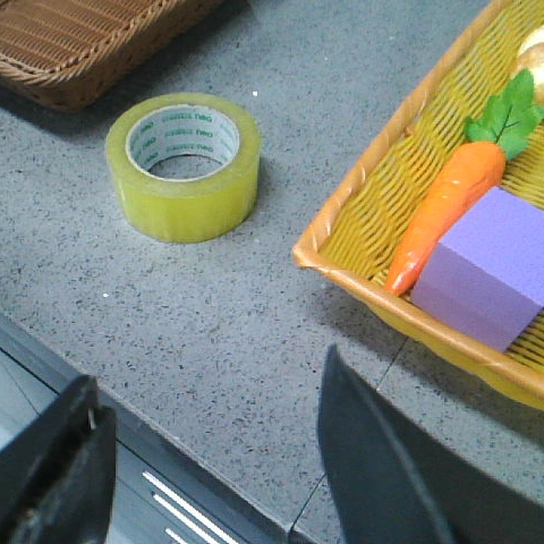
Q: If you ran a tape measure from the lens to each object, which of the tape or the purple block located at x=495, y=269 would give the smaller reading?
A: the purple block
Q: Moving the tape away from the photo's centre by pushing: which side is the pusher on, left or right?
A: right
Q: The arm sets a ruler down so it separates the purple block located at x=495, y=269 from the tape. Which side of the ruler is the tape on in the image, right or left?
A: left
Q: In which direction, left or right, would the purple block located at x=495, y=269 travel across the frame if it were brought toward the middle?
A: left
